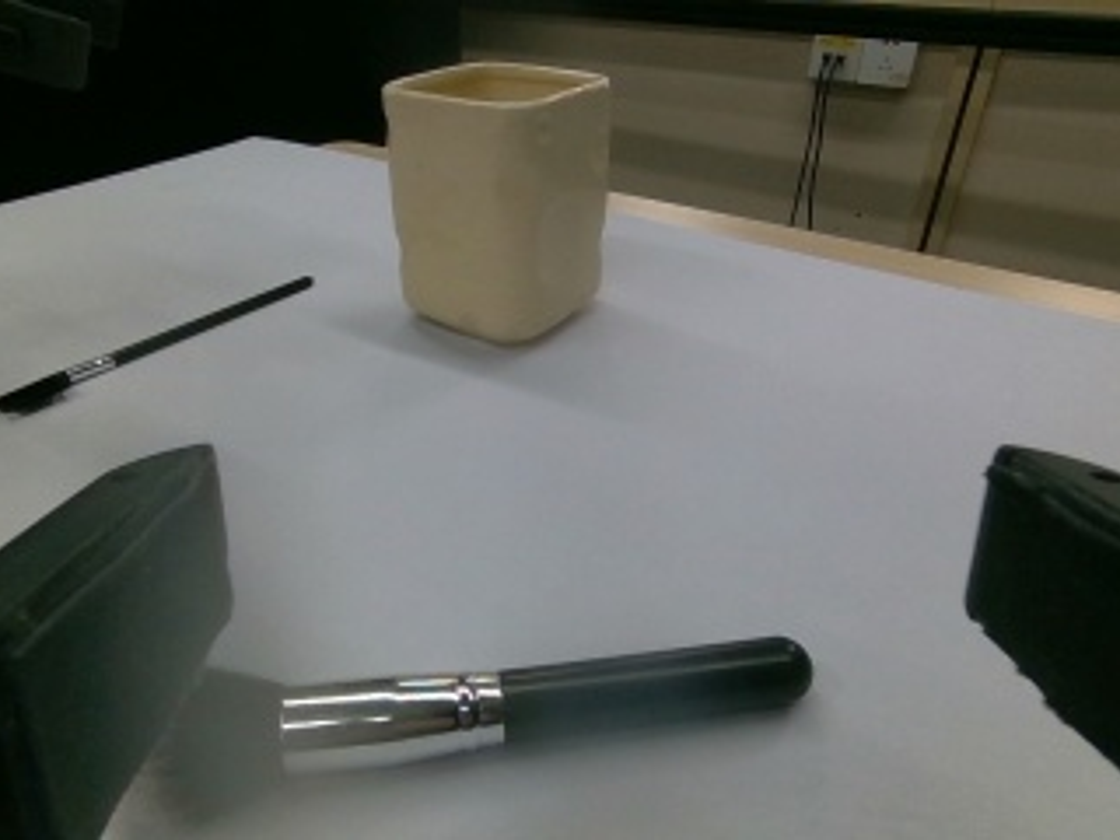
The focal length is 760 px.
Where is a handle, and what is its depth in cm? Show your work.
Location: (694, 684)
Edge pixels: (505, 707), (811, 669)
Span in pixels = √((811 − 505)² + (707 − 669)²) = 308 px
True span ≈ 7.6 cm
Distance = focal length × true span / span in pixels = 760 × 7.6 / 308 = 18.8 cm
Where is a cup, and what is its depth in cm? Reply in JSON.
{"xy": [498, 127], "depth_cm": 29.4}
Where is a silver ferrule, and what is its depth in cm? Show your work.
Location: (407, 719)
Edge pixels: (280, 731), (503, 711)
Span in pixels = √((503 − 280)² + (731 − 711)²) = 224 px
True span ≈ 5.1 cm
Distance = focal length × true span / span in pixels = 760 × 5.1 / 224 = 17.3 cm
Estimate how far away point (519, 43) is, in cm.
163.9
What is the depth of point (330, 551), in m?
0.243
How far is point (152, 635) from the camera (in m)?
0.072
